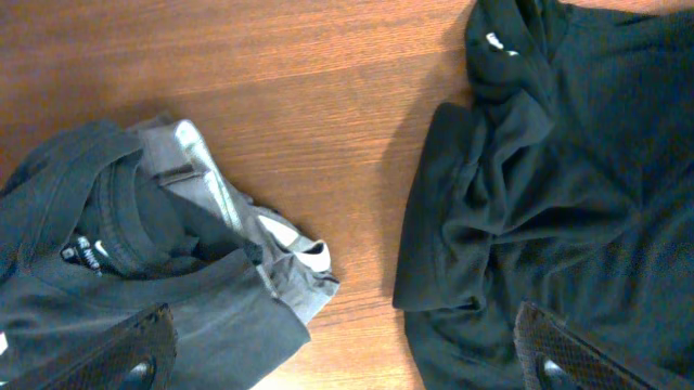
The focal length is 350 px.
Tell the distance of the fingers tips to the grey garment at (295, 272). Use a full sentence.
=> The distance from the fingertips to the grey garment at (295, 272) is 10.1 inches.
gap between jaw tips and the black fabric at (550, 212)? Use a full sentence.
=> The straight-line distance between the gripper tips and the black fabric at (550, 212) is 13.2 inches.
